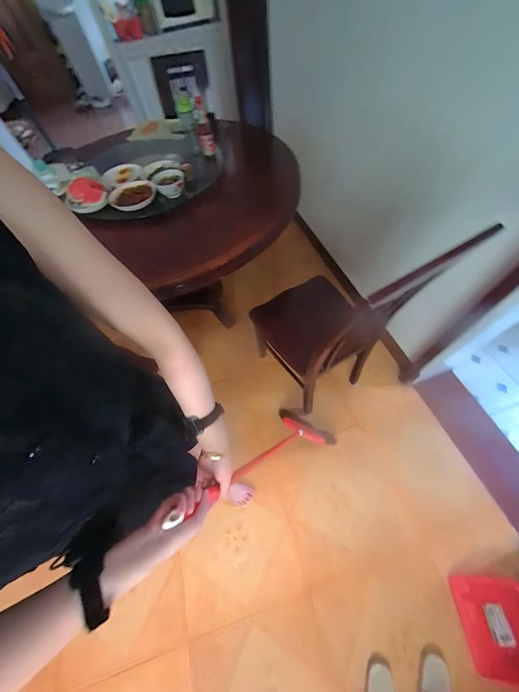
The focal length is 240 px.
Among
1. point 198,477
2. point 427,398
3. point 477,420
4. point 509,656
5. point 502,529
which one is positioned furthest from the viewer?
point 427,398

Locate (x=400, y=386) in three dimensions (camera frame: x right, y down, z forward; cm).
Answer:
(76.1, 21.7, 131.4)

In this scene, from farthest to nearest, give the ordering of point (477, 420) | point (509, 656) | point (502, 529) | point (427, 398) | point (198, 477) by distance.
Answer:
point (427, 398)
point (477, 420)
point (502, 529)
point (509, 656)
point (198, 477)

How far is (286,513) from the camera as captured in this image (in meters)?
1.072

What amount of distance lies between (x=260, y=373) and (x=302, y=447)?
48.0cm

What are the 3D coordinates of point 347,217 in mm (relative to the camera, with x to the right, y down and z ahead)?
(471, -687, 1299)

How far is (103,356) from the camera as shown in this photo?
25.5cm

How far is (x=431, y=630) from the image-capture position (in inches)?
34.34

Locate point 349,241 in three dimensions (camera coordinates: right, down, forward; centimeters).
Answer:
(53.5, -62.5, 144.9)

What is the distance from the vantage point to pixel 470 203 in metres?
0.946

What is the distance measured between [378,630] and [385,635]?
0.079 feet

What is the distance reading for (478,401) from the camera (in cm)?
125.5

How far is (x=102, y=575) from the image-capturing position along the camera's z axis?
1.011ft

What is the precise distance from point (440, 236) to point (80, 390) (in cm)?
149.0

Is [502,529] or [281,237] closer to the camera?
[502,529]

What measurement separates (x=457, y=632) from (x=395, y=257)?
1.595 meters

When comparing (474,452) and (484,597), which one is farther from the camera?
(474,452)

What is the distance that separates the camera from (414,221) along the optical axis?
112.3 centimetres

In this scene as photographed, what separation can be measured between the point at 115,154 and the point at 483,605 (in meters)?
2.347

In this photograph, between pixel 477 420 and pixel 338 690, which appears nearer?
pixel 338 690

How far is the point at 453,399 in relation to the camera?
53.02 inches

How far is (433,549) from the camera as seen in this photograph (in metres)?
0.998

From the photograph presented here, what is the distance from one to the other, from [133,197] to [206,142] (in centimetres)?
40.6
